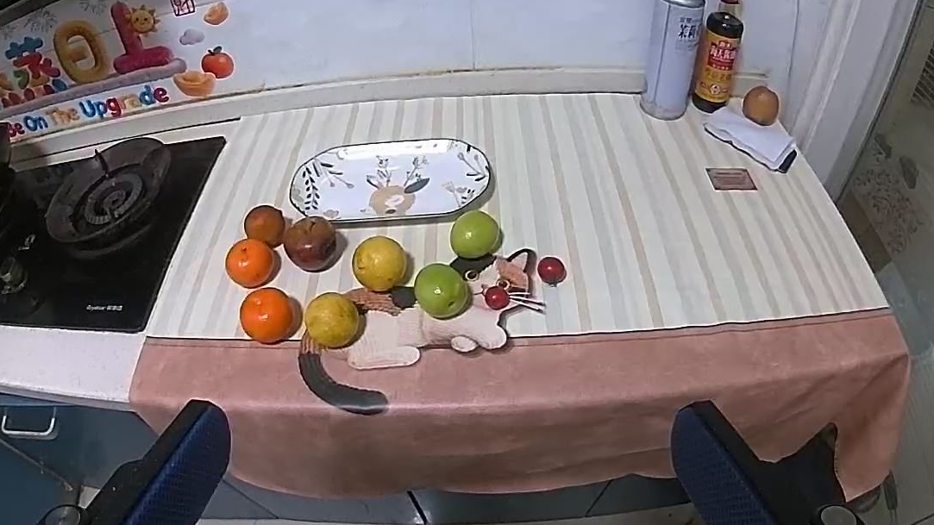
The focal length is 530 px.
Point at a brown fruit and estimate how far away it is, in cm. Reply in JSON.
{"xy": [312, 240], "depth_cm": 62.0}
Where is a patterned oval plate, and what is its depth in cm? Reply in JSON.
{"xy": [374, 182], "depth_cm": 74.5}
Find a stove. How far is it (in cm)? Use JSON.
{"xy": [82, 252], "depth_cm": 69.3}
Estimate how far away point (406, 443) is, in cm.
55.9
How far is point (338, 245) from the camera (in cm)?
67.8
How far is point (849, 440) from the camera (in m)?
0.627
